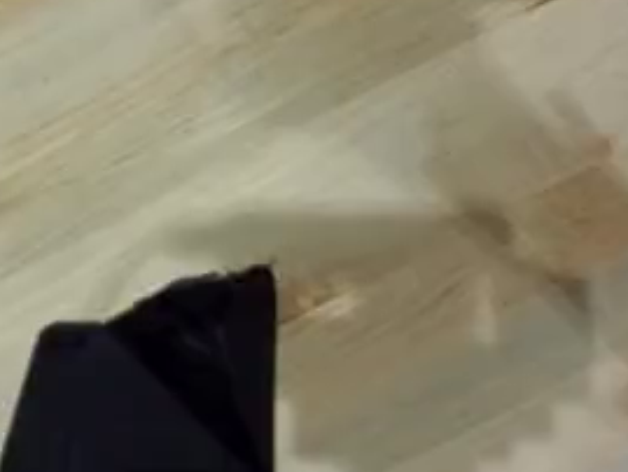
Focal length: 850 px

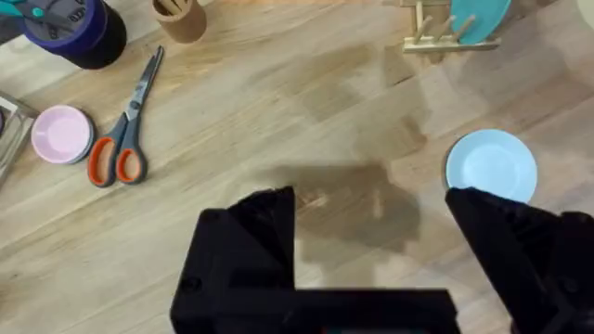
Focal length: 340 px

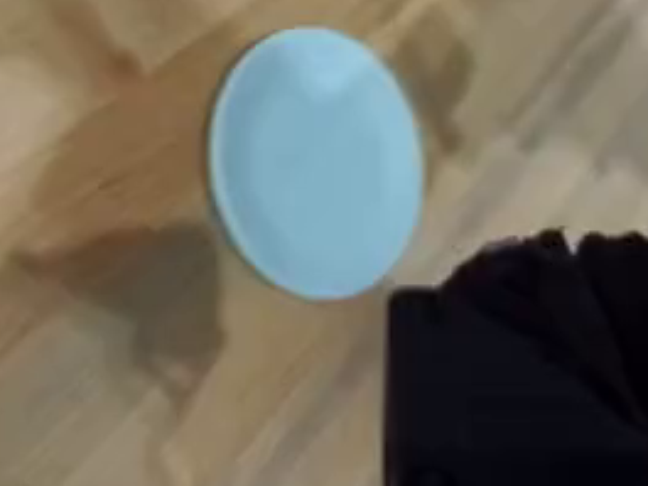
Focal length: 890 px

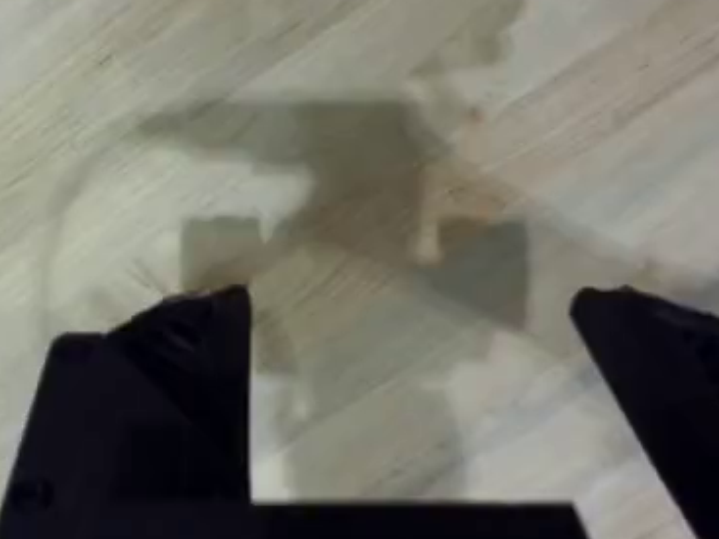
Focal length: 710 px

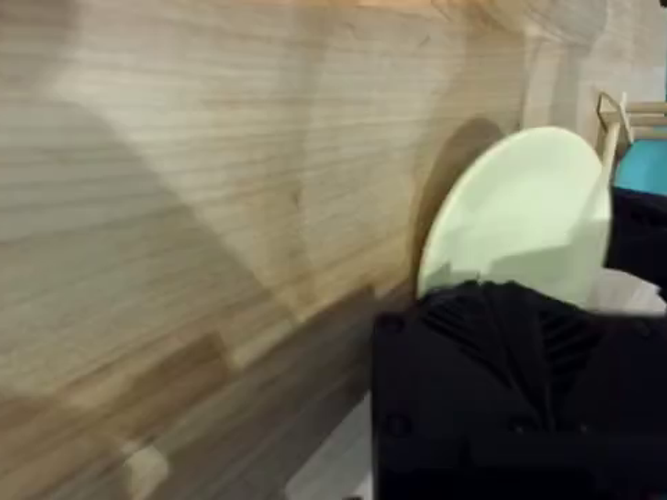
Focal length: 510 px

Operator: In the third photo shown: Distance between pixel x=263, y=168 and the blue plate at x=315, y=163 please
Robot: 28 millimeters
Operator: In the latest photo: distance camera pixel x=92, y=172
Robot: 94 millimeters
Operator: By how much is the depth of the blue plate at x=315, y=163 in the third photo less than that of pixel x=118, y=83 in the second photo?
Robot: 100 millimeters
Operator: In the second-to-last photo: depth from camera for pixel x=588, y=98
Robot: 415 millimeters
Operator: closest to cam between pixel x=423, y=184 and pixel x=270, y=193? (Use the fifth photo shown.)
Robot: Pixel x=270, y=193
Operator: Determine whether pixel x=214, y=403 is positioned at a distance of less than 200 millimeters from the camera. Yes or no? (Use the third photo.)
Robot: No
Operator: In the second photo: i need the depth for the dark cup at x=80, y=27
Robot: 409 millimeters
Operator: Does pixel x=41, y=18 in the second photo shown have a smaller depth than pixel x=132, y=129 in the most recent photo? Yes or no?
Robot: No
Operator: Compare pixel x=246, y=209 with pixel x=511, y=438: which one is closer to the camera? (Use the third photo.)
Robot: Pixel x=511, y=438
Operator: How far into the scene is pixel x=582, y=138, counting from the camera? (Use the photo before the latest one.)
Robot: 416 millimeters
